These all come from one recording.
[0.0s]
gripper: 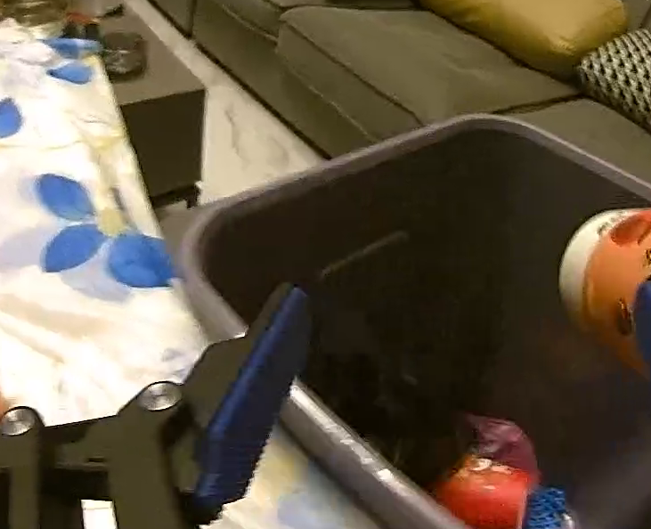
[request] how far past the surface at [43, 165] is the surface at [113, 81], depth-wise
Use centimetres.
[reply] 55.4cm.
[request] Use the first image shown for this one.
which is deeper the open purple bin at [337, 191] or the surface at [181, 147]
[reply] The surface at [181, 147].
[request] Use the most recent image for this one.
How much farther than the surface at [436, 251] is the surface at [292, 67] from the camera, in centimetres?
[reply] 102.8cm.
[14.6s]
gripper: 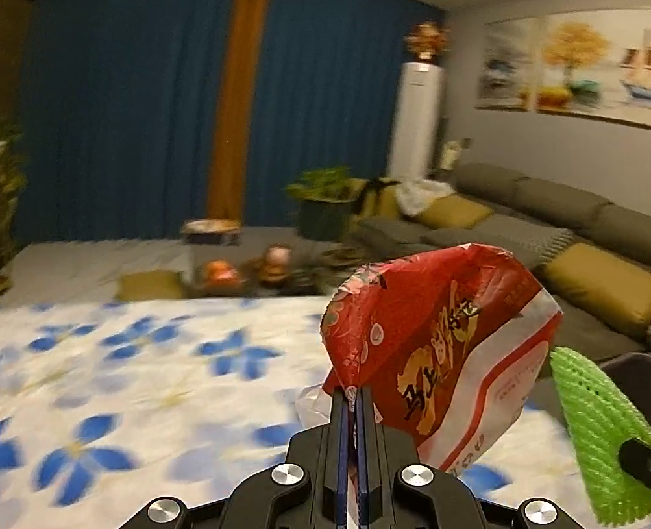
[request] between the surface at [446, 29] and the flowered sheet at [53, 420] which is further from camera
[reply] The surface at [446, 29].
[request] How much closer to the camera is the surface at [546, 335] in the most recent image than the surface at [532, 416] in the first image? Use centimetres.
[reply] 19.3cm.
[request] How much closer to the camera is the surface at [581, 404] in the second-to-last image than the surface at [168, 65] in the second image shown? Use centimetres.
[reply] 233.2cm.
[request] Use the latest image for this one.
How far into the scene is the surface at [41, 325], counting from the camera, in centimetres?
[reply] 43.9cm.
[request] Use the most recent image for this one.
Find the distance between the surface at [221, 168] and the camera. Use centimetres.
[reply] 308.9cm.
